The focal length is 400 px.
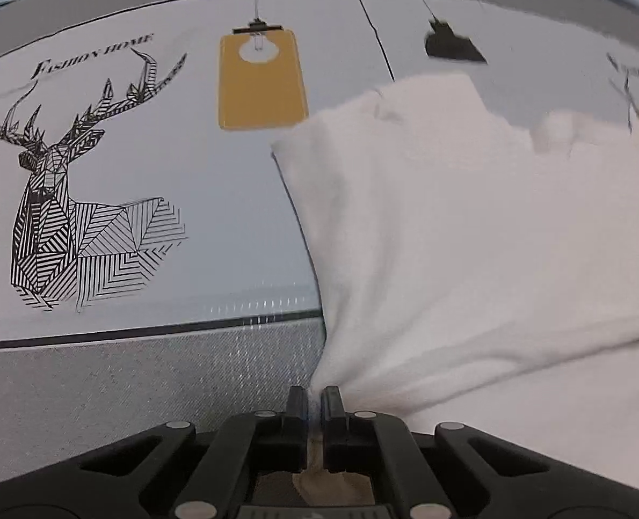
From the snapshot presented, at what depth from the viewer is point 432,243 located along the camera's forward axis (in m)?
0.205

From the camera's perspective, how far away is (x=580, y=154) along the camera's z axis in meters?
0.262

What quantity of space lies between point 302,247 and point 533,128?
0.212 m

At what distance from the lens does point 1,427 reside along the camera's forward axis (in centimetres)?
16.7

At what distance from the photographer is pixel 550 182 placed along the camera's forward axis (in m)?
0.245

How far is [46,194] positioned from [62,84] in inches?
4.70

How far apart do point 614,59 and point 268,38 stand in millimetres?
409

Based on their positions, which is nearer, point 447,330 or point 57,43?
point 447,330

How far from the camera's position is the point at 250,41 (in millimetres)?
288

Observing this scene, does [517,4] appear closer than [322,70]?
No

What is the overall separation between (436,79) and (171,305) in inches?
9.38

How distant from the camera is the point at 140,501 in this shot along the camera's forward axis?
2.27 inches

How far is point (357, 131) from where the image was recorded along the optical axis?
240 mm

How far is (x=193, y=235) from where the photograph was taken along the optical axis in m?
0.220

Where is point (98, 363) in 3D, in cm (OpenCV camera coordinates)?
(-12.1, 5.4, 18.9)

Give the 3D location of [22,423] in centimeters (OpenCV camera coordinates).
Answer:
(-17.3, 9.0, 17.0)

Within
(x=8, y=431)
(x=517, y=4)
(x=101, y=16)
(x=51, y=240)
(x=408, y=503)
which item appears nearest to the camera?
(x=408, y=503)

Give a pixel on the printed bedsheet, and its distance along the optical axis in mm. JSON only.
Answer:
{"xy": [113, 182], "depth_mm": 232}
